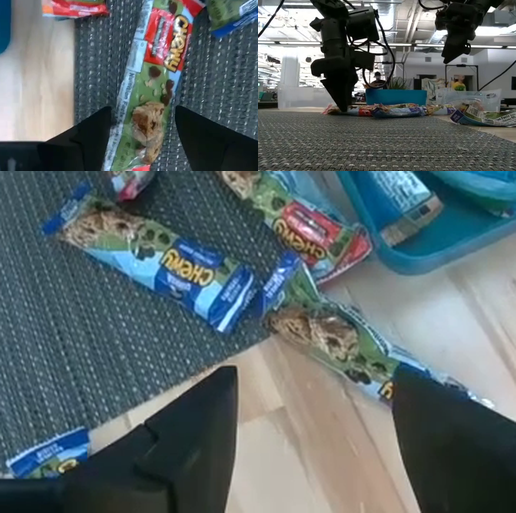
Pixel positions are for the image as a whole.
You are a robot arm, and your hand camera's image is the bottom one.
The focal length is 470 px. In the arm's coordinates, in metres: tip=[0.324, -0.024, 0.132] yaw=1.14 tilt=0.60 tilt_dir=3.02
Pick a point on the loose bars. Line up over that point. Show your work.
Loose bars: at (158, 248)
Where the gripper would land: (349, 394)
Offset right in the picture: about -0.105 m
Offset up in the picture: about 0.083 m
Picture right, in the arm's axes = (cos(yaw), sin(yaw)) = (cos(1.14), sin(1.14)) = (0.418, 0.909)
Picture up, in the arm's axes = (-sin(yaw), cos(yaw)) = (-0.909, 0.418)
Move = offset right * picture right + offset up * picture up = -0.105 * (0.418, 0.909) + 0.083 * (-0.909, 0.418) = (-0.119, -0.061) m
Target = tip + move = (0.324, -0.024) + (-0.119, -0.061) = (0.205, -0.085) m
Distance to move = sqrt((-0.119)^2 + (-0.061)^2) = 0.134 m
Lined up before the move (within 0.02 m)? 0.134 >= 0.02, so no
